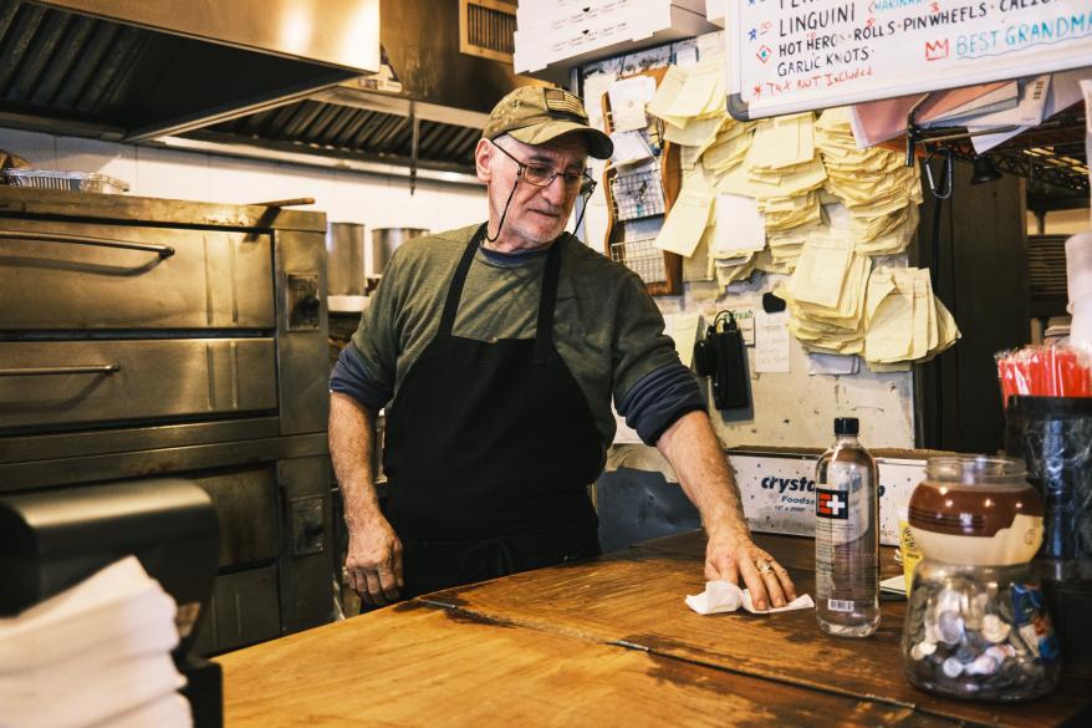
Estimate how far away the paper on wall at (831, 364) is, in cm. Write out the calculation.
Endpoints: (807, 363), (860, 365)
True size ≈ 14.9 cm
Size in the image = √((860 - 807)² + (365 - 363)²) = 53 px
Focal length ≈ 960 px
Distance from the camera = focal length × true size / size in the image = 960 × 14.9 / 53 = 269.9 cm
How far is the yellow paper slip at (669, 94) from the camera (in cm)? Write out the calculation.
Endpoints: (673, 65), (666, 123)
True size ≈ 17.6 cm
Size in the image = √((673 - 666)² + (123 - 65)²) = 58 px
Distance from the camera = focal length × true size / size in the image = 960 × 17.6 / 58 = 291.3 cm
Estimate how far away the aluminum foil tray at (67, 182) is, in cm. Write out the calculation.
Endpoints: (5, 177), (127, 184)
True size ≈ 34.8 cm
Size in the image = √((127 - 5)² + (184 - 177)²) = 122 px
Distance from the camera = focal length × true size / size in the image = 960 × 34.8 / 122 = 273.8 cm
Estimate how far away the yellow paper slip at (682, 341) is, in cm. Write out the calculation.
Endpoints: (684, 312), (684, 364)
True size ≈ 16.3 cm
Size in the image = 364 - 312 = 52 px
Distance from the camera = focal length × true size / size in the image = 960 × 16.3 / 52 = 300.9 cm
